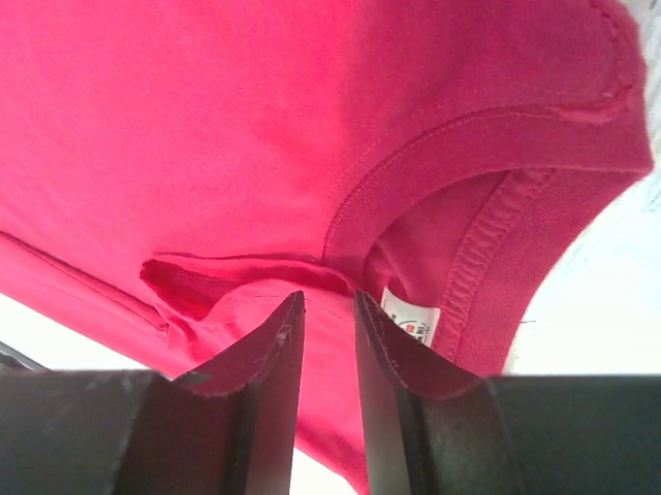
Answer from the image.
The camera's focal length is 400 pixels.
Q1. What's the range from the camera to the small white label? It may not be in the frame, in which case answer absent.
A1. From the lens, the small white label is about 15.8 centimetres away.

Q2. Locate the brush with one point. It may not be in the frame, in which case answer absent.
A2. absent

